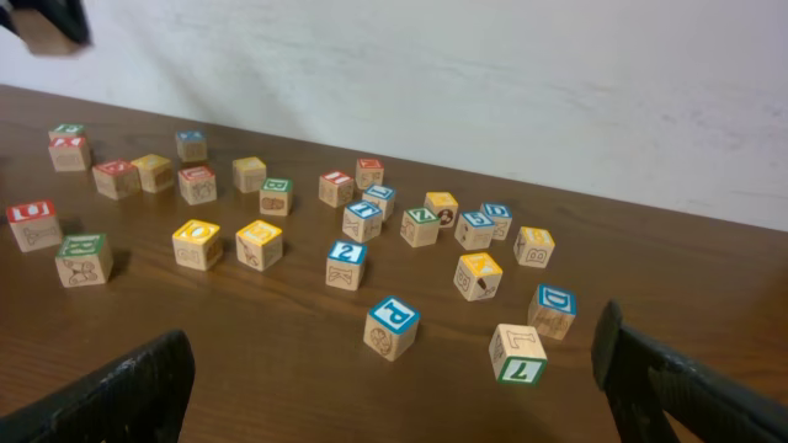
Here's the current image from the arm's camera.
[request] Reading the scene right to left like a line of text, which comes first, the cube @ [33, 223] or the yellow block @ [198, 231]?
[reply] the yellow block
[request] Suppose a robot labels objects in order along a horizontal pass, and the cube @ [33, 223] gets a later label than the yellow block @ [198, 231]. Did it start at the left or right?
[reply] right
